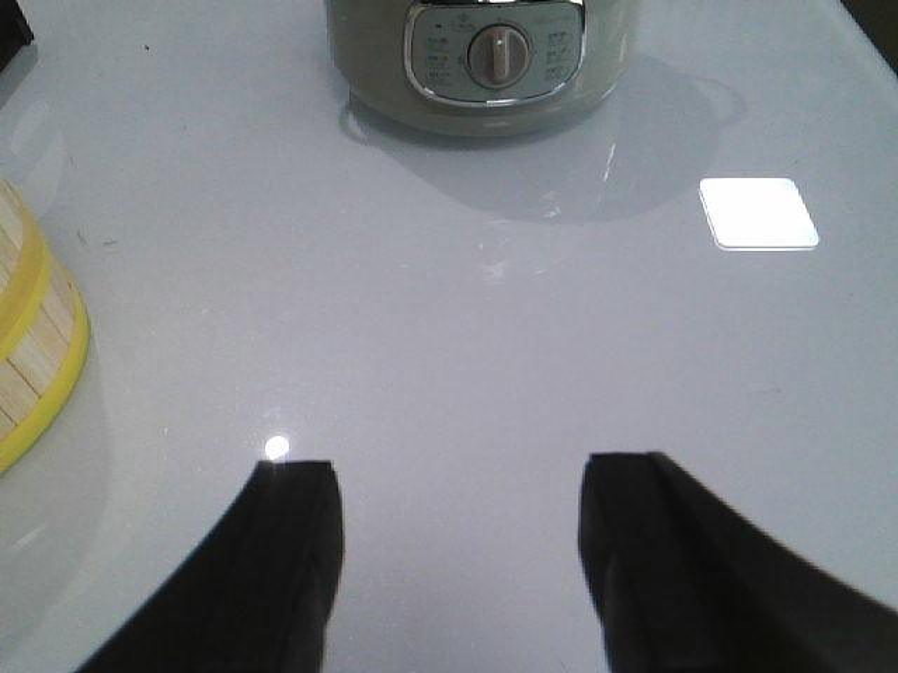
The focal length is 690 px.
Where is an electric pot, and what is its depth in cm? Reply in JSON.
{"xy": [446, 66], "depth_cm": 47.3}
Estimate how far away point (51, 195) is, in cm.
51.8
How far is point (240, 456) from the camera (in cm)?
37.0
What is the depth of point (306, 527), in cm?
9.3
